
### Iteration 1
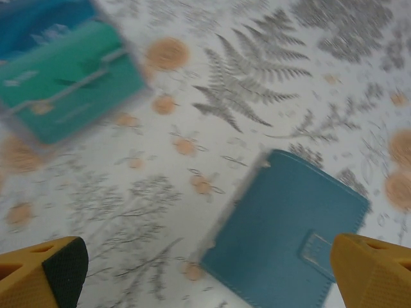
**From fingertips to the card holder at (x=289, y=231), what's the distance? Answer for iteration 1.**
Looks like 10.2 cm.


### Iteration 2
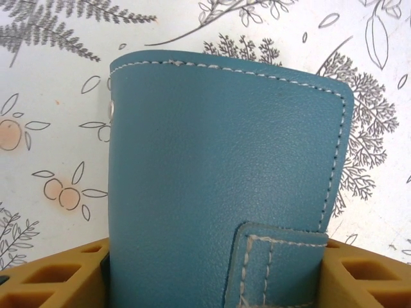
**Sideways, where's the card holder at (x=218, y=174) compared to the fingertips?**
0.2 cm right.

